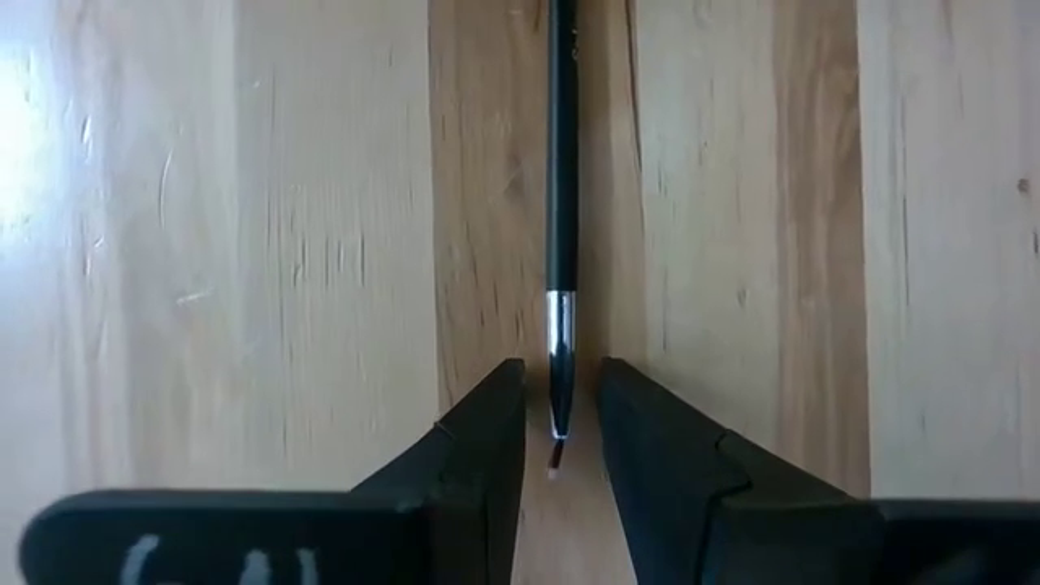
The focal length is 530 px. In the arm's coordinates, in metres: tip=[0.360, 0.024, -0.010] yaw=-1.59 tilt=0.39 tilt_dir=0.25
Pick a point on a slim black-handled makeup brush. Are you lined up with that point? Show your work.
Slim black-handled makeup brush: at (561, 195)
Spot straight below the gripper: (572, 389)
Gap right in the picture ≈ -0.002 m
Gap up in the picture ≈ 0.036 m
Picture right, in the arm's axes = (cos(yaw), sin(yaw)) = (cos(-1.59), sin(-1.59)) = (-0.019, -1.000)
Picture up, in the arm's axes = (-sin(yaw), cos(yaw)) = (1.000, -0.019)
Move = gap right × picture right + gap up × picture up = -0.002 × (-0.019, -1.000) + 0.036 × (1.000, -0.019) = (0.036, 0.001) m
Target = tip + move = (0.360, 0.024) + (0.036, 0.001) = (0.396, 0.025) m
Length of the move = √(0.036² + 0.001²) = 0.036 m
Lined up (within 0.02 m)? 0.036 ≥ 0.02, so no
